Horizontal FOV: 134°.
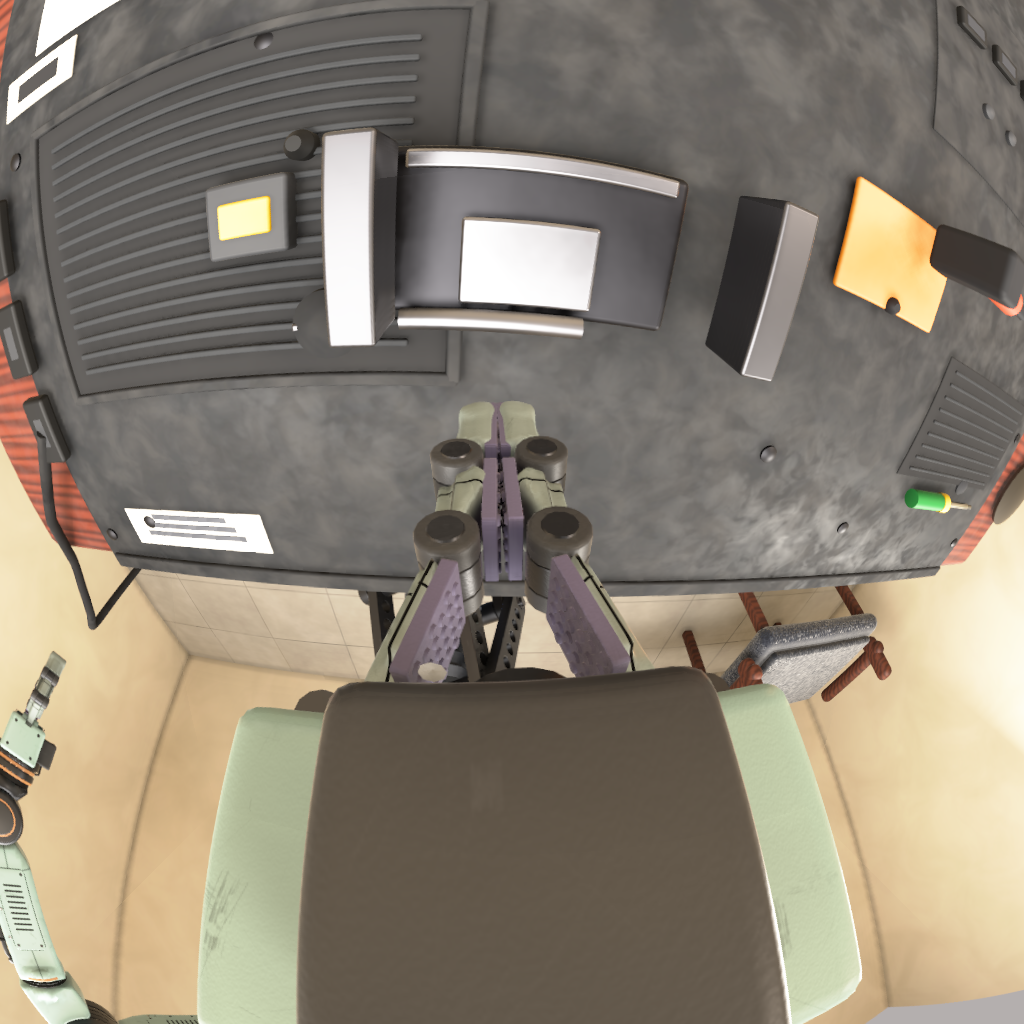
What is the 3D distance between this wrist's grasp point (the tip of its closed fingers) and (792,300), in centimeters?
22.3

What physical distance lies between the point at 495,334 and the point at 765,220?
0.216 m

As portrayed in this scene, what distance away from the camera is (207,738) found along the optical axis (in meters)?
1.716

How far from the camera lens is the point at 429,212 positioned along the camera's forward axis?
0.234m

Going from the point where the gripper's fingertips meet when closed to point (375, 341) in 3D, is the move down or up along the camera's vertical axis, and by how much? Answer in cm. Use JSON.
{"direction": "up", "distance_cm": 7.4}

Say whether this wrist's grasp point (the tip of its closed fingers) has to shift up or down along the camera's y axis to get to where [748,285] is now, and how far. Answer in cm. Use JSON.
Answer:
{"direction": "up", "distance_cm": 12.7}

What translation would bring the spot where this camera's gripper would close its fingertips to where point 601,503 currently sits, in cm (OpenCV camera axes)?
(9.6, 0.9, 30.1)

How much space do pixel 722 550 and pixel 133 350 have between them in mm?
686

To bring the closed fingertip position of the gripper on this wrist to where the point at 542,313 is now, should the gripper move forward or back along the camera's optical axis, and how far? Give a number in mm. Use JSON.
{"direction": "forward", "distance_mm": 147}

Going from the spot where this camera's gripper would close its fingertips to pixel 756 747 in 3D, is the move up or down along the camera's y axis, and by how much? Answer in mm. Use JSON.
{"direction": "down", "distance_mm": 48}

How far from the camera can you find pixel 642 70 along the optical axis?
0.184 metres

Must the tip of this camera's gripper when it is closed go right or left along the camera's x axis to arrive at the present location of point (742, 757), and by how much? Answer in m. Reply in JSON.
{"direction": "right", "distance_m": 0.033}

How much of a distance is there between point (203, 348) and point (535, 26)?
1.203 ft

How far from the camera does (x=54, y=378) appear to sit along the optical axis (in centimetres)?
28.0

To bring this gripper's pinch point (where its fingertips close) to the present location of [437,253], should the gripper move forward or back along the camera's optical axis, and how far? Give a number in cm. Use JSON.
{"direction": "forward", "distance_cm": 11.4}

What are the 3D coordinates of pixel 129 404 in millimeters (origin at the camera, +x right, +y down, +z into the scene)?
(-398, -112, 321)

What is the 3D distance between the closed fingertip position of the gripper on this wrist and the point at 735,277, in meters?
0.231

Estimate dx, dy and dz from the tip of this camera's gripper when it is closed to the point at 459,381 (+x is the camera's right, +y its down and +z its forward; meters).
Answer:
(-0.038, -0.087, 0.199)

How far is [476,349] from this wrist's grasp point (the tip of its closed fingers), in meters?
0.222

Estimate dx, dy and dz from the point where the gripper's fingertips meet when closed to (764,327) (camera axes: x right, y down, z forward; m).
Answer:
(0.161, -0.096, 0.084)
